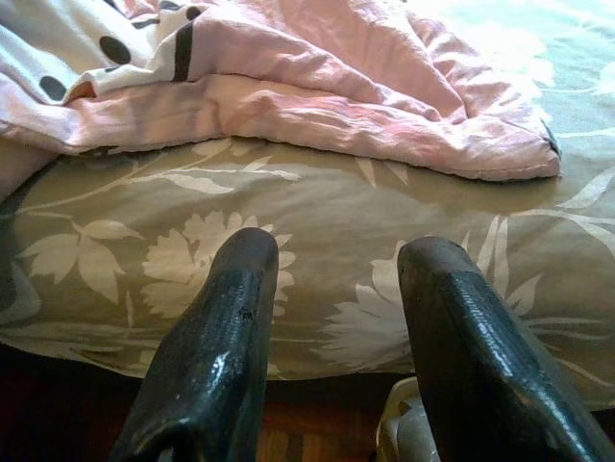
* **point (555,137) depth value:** 10.9 in
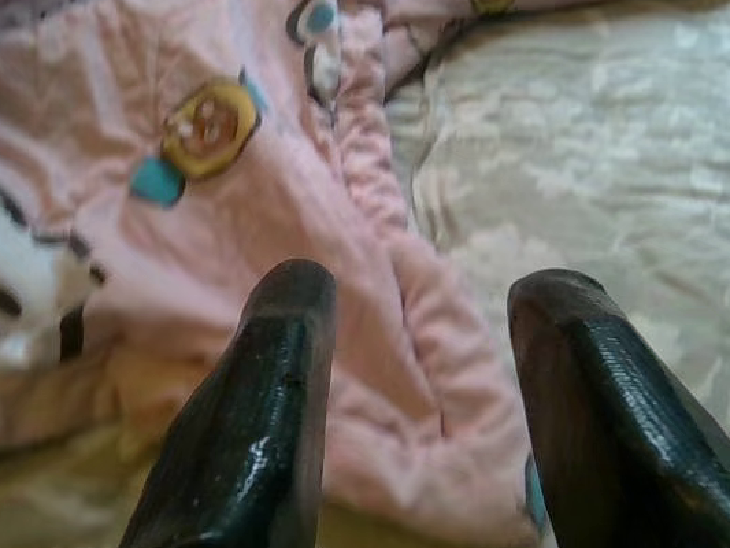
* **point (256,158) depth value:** 14.1 in
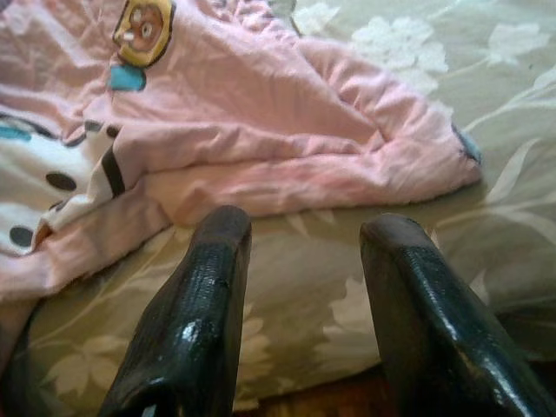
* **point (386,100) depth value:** 10.3 in
